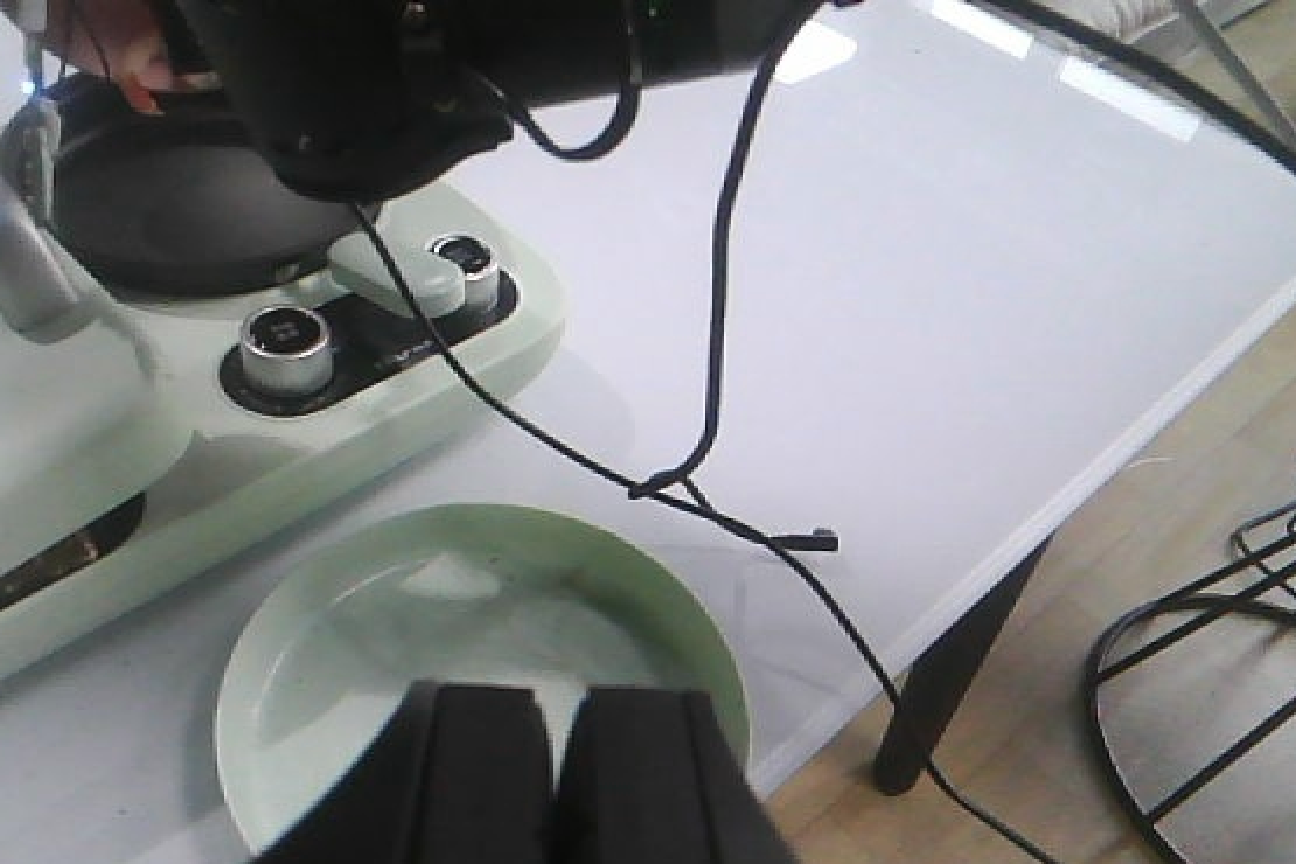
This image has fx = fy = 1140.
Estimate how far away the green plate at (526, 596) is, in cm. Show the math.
Real span ≈ 17.9 cm
Edges: (220, 700), (705, 614)
Apparent span = √((705 − 220)² + (700 − 614)²) = 493 px
Distance from the camera = focal length × real span ÷ apparent span = 1140 × 17.9 ÷ 493 = 41.4 cm
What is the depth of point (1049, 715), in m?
1.411
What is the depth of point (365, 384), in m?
0.443
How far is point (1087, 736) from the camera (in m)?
1.394
